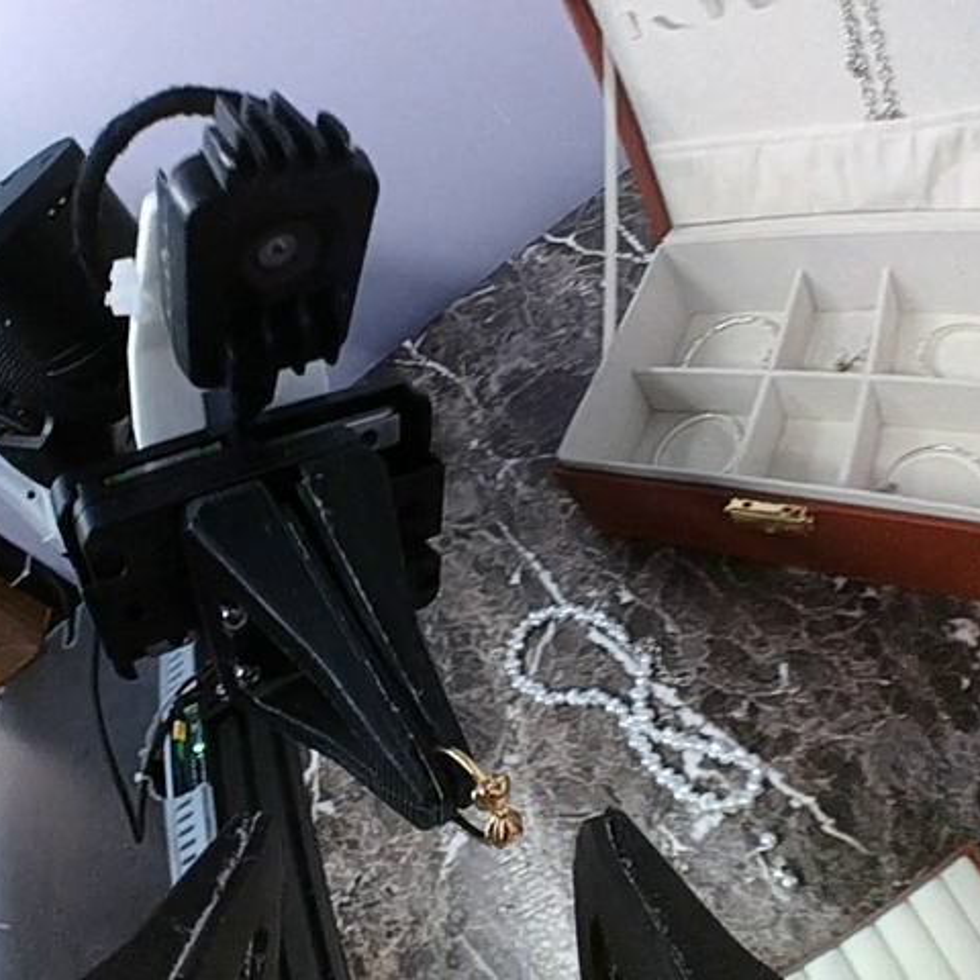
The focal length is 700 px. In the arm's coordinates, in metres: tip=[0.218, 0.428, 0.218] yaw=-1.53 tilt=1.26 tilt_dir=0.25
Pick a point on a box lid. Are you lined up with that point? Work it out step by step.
Box lid: at (768, 107)
Where the gripper would land if it went straight down: (722, 929)
Offset right in the picture: about 0.163 m
Offset up in the picture: about 0.333 m
Picture right, in the arm's axes = (cos(yaw), sin(yaw)) = (cos(-1.53), sin(-1.53)) = (0.041, -0.999)
Picture up, in the arm's axes = (-sin(yaw), cos(yaw)) = (0.999, 0.041)
Move = offset right * picture right + offset up * picture up = 0.163 * (0.041, -0.999) + 0.333 * (0.999, 0.041) = (0.339, -0.149) m
New position = tip + move = (0.218, 0.428) + (0.339, -0.149) = (0.557, 0.279) m
Distance to move = sqrt(0.339^2 + (-0.149)^2) = 0.370 m
Lined up (within 0.02 m)? 0.370 >= 0.02, so no
